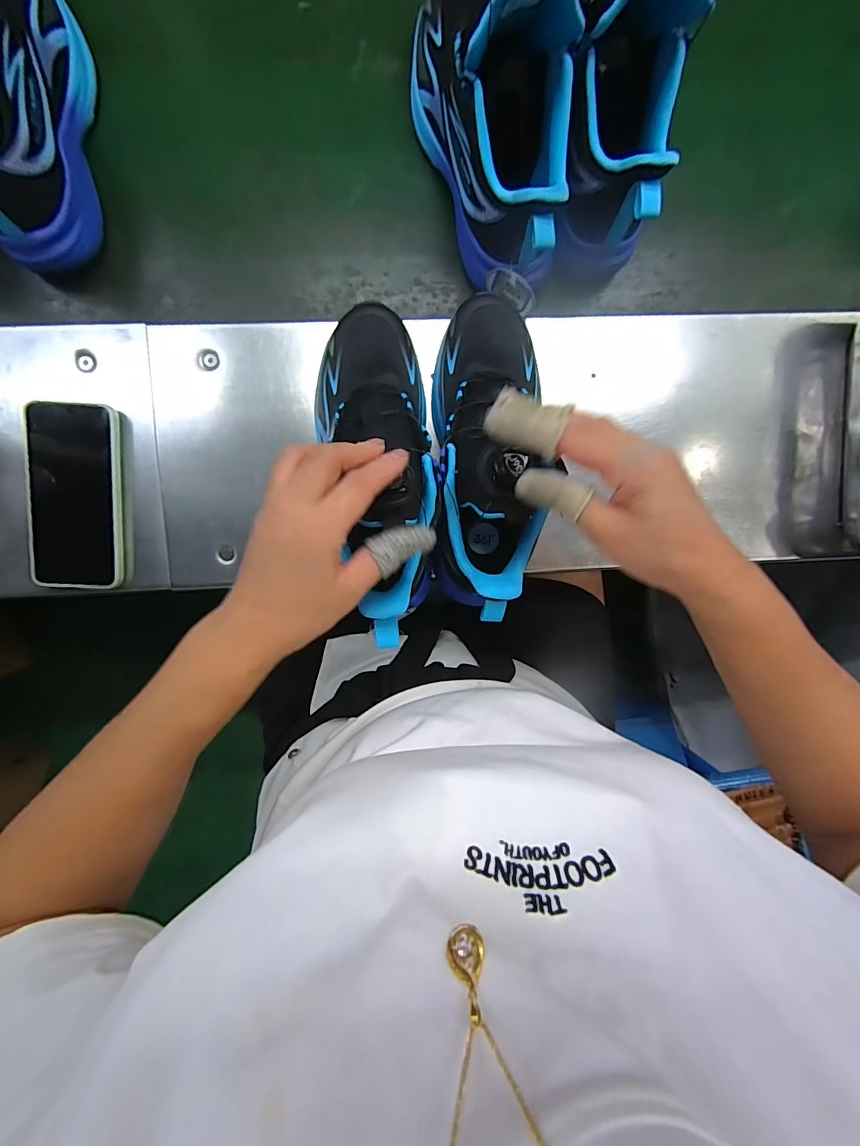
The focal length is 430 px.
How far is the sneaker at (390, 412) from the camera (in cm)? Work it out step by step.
Edges: (348, 312), (397, 646)
True size across the line of sight ≈ 26.8 cm
Size in pixels = √((397 - 348)² + (646 - 312)²) = 338 px
Depth = focal length × true size / size in pixels = 430 × 26.8 / 338 = 34.1 cm
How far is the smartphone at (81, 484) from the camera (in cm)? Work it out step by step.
Edges: (71, 403), (80, 590)
True size across the line of sight ≈ 16.8 cm
Size in pixels = √((80 - 71)² + (590 - 403)²) = 187 px
Depth = focal length × true size / size in pixels = 430 × 16.8 / 187 = 38.6 cm
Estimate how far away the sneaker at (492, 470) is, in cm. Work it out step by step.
Edges: (488, 292), (486, 622)
True size across the line of sight ≈ 25.8 cm
Size in pixels = √((488 - 486)² + (622 - 292)²) = 330 px
Depth = focal length × true size / size in pixels = 430 × 25.8 / 330 = 33.6 cm
